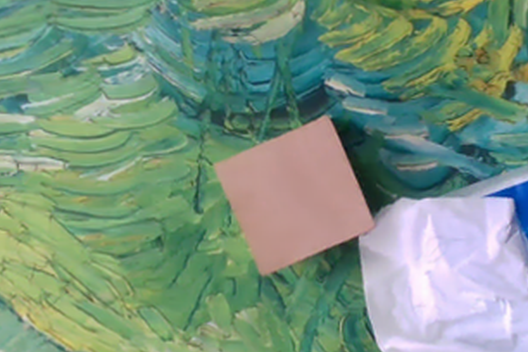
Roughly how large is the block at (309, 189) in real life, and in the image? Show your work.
Actual span ≈ 5.9 cm
Edges: (238, 220), (353, 171)
Span in pixels = √((353 - 238)² + (220 - 171)²) = 125 px
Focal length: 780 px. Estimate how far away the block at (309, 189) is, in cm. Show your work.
Distance from the camera = focal length × actual span / span in pixels = 780 × 5.9 / 125 = 36.8 cm
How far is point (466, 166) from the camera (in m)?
0.42
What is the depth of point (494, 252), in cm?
38.2
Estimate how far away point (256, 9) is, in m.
0.42
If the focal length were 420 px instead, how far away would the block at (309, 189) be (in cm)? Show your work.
Distance from the camera = focal length × actual span / span in pixels = 420 × 5.9 / 125 = 19.8 cm
